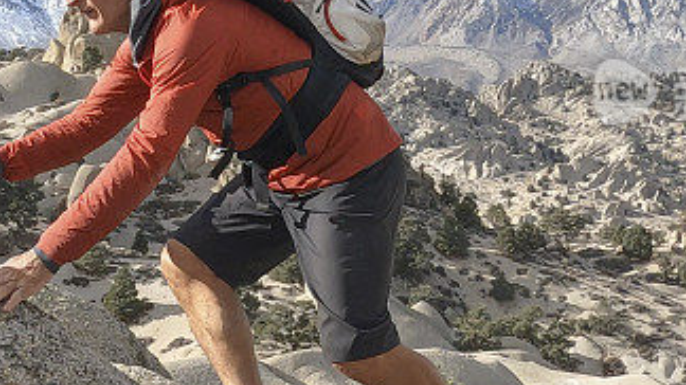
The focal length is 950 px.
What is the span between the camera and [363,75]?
4.05 metres

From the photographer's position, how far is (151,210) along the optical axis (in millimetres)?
36276

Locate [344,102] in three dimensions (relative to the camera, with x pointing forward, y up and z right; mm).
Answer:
(3901, 369, -1)

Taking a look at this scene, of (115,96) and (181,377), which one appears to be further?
(181,377)

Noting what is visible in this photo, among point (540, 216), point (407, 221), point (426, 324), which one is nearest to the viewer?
point (426, 324)

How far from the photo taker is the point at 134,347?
8491 mm

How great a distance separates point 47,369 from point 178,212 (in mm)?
33428

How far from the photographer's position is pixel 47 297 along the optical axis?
514 cm

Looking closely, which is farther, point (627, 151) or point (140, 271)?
point (627, 151)

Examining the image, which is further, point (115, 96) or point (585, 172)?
point (585, 172)

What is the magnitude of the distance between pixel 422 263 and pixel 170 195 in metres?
10.4

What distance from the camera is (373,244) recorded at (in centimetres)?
402

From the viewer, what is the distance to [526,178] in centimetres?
7595

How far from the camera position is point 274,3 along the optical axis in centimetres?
375

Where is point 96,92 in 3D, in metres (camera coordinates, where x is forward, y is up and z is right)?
(4.14, 0.45, -1.10)

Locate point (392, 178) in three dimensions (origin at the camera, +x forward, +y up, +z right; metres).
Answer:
(4.09, 0.06, 0.20)

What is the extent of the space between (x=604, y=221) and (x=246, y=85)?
59.5 m

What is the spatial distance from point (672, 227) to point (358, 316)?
60379 millimetres

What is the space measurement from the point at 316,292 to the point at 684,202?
74.3 metres

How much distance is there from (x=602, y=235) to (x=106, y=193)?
54479mm

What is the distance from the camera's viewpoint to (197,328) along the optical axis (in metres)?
4.51

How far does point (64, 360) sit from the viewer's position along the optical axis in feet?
12.2

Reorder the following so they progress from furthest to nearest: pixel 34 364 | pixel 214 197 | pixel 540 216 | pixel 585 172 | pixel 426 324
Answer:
pixel 585 172 > pixel 540 216 > pixel 426 324 > pixel 214 197 > pixel 34 364
